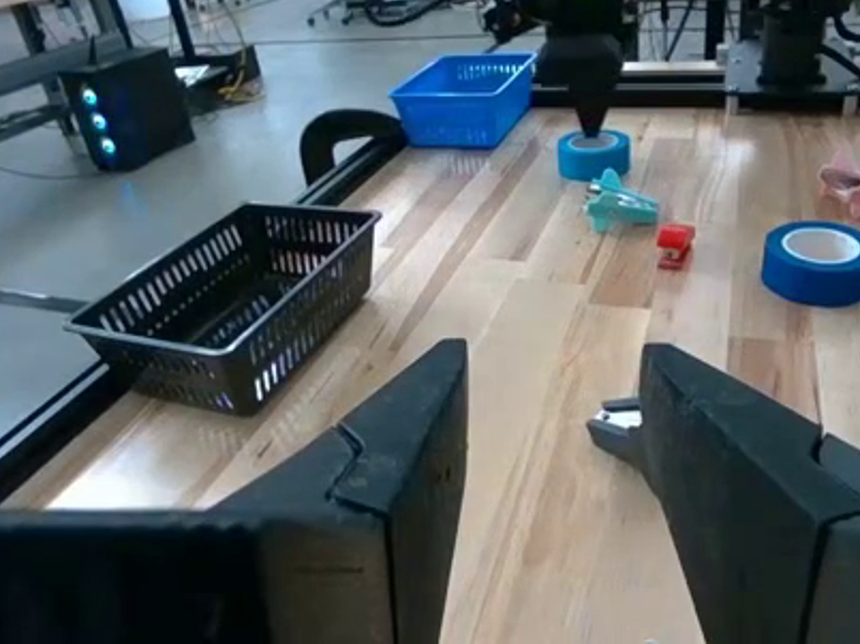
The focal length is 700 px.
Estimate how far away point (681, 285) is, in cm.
43.0
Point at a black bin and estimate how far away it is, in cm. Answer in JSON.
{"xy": [217, 319], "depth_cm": 44.9}
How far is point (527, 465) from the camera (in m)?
0.315
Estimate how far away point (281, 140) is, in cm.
342.4
